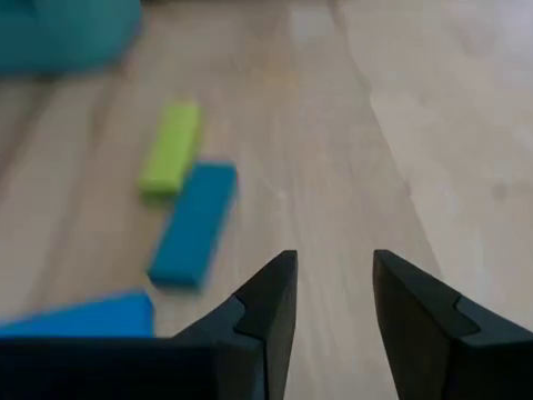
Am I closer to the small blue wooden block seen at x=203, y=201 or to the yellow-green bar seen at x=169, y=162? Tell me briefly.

It's the small blue wooden block that's closer.

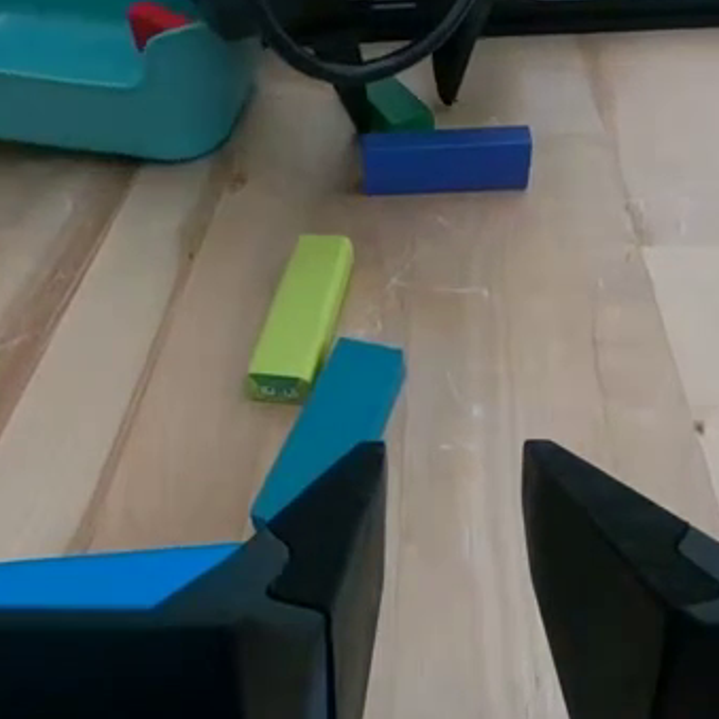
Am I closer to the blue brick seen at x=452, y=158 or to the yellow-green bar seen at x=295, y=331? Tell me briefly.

It's the yellow-green bar that's closer.

